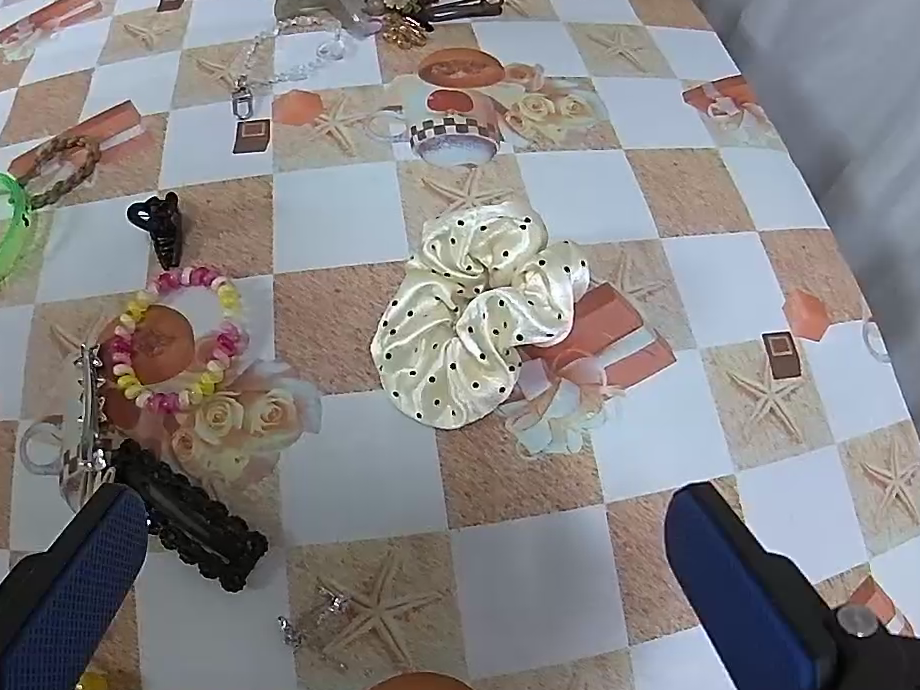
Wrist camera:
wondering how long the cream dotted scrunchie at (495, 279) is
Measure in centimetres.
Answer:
9.6
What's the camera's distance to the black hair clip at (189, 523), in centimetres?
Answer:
22.7
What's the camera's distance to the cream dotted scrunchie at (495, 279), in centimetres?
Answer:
25.2
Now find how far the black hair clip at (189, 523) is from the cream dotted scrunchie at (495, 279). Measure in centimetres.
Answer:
16.0
